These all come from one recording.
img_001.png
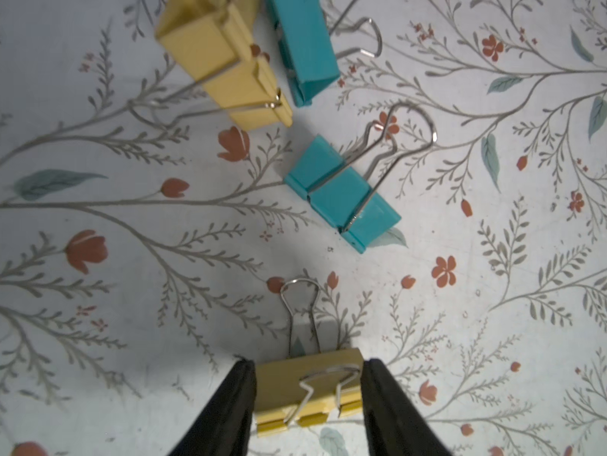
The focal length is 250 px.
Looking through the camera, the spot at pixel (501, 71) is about 15.5 cm away.
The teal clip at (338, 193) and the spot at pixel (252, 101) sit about 5.1 cm from each other.
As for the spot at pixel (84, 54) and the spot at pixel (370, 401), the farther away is the spot at pixel (84, 54).
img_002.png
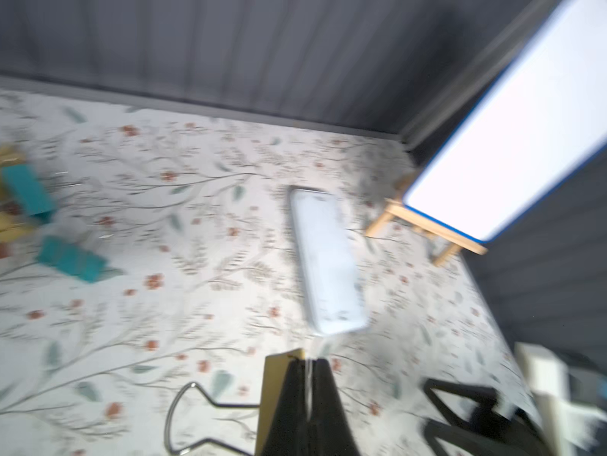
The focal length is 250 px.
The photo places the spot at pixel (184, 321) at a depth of 27.8 cm.
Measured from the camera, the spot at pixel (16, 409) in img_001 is 9.7 cm away.
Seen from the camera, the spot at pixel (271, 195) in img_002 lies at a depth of 40.6 cm.
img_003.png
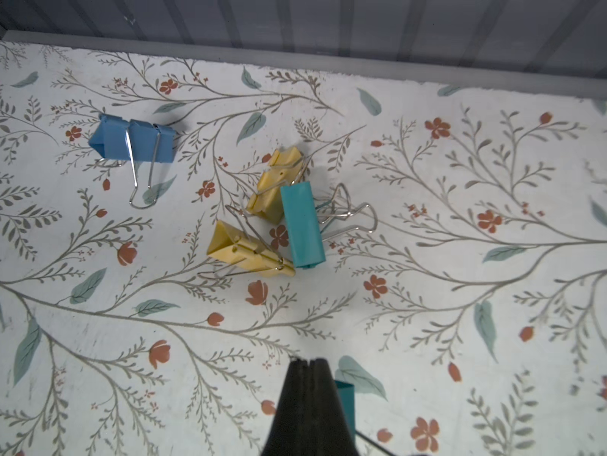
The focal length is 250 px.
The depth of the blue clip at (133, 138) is 17.9 cm.
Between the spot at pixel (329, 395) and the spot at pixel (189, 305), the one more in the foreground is the spot at pixel (329, 395).
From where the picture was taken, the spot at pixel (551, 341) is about 15.2 cm away.
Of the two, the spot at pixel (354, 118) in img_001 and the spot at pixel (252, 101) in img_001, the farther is the spot at pixel (354, 118) in img_001.
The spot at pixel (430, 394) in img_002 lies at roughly 30.0 cm from the camera.
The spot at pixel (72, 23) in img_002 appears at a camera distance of 29.1 cm.
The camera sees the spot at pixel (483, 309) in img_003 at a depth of 16.0 cm.
